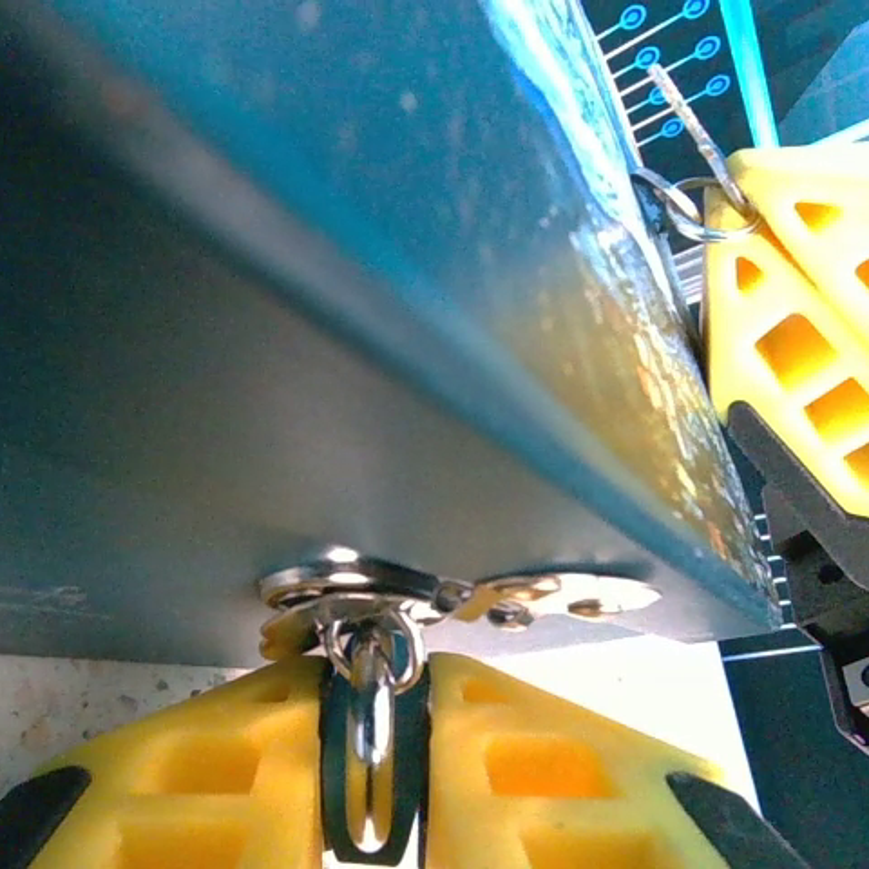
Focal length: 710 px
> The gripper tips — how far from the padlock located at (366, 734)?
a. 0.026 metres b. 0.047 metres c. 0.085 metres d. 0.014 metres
a. 0.026 metres
